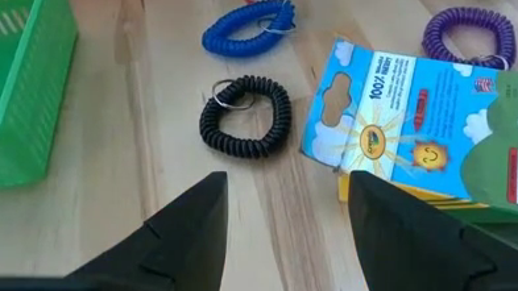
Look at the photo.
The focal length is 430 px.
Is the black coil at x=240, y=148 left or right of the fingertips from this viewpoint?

left

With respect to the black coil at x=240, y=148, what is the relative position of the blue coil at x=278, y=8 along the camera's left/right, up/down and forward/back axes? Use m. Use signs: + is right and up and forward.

0.023, 0.083, 0.059

